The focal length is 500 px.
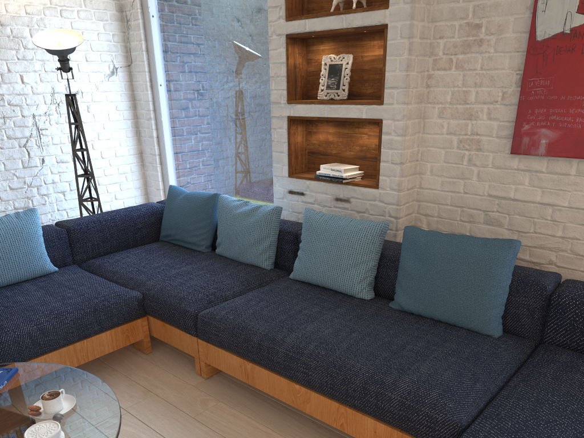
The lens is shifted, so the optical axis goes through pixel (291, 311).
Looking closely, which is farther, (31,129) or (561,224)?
(31,129)

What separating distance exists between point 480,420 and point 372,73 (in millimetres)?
2044

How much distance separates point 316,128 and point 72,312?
1840mm

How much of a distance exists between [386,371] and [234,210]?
65.1 inches

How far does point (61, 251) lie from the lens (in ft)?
10.4

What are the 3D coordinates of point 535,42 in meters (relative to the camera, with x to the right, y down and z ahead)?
(1.08, -1.19, 2.21)

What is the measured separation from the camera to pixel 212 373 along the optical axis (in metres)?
2.70

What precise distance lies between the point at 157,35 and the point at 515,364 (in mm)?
3719

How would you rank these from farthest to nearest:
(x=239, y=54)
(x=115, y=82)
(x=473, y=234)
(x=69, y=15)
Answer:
(x=115, y=82) > (x=69, y=15) > (x=239, y=54) > (x=473, y=234)

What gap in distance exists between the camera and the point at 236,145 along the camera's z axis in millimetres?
3825

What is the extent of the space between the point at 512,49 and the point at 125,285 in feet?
7.72

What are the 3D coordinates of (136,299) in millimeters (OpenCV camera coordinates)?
(-867, -67, 2762)

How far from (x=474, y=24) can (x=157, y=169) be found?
2.93 m

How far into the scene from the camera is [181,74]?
13.0ft

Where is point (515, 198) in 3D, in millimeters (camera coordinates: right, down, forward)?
(1127, -568, 2503)

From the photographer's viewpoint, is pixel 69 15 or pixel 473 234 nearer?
pixel 473 234

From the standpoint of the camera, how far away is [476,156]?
2.56 m

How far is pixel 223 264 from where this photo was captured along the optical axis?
10.2 ft

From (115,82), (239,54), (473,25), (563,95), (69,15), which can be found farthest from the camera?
(115,82)

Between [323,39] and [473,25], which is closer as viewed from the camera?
[473,25]

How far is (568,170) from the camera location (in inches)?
90.9

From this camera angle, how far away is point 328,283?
8.65 ft

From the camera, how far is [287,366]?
2.15m
